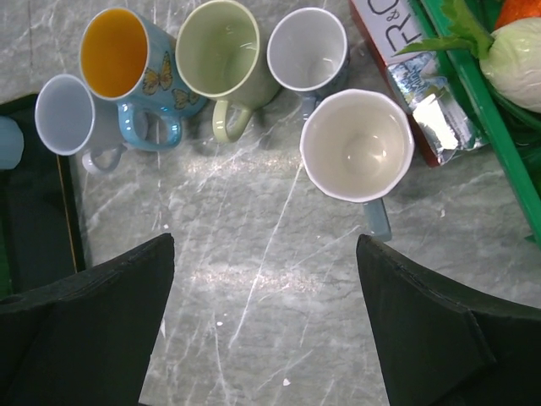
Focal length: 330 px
Q1. am i right that point (x=204, y=338) is further from camera than point (x=375, y=145)
Answer yes or no.
A1. yes

Q2. What distance separates point (x=362, y=250) from point (x=204, y=338) (mm)? Roughly is fine. Don't use digits.
A2. three hundred forty-nine millimetres

Q3. Tell me how far into the scene point (x=214, y=66) sits, measured from the camera. Answer in mm. Roughly is fine. Don't use digits.
A3. three hundred fifty-nine millimetres

Q4. Say which is more distant from the camera: point (x=354, y=271) or point (x=108, y=264).
A4. point (x=354, y=271)

Q5. Can you tell me whether point (x=362, y=250) or point (x=358, y=42) is closer to the camera?
A5. point (x=362, y=250)

Q6. What's the distance between point (x=108, y=264) and point (x=358, y=42) (mm)? Roughly is fine. Don't use digits.
A6. three hundred thirty-three millimetres

Q7. what is distance between point (x=354, y=271) and point (x=375, y=145)
Answer in mm. Roughly is fine. Don't use digits.
A7. one hundred thirty-five millimetres

